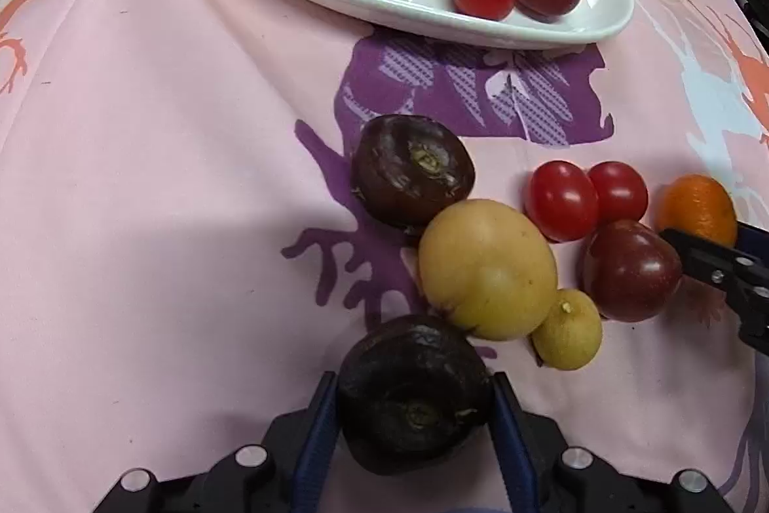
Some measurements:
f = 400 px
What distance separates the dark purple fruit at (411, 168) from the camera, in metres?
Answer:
0.126 m
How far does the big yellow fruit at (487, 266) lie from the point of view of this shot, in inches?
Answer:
4.3 in
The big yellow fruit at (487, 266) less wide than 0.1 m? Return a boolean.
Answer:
true
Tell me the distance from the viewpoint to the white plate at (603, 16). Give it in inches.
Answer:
7.1 in
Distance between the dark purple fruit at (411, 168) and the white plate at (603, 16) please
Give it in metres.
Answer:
0.171 m
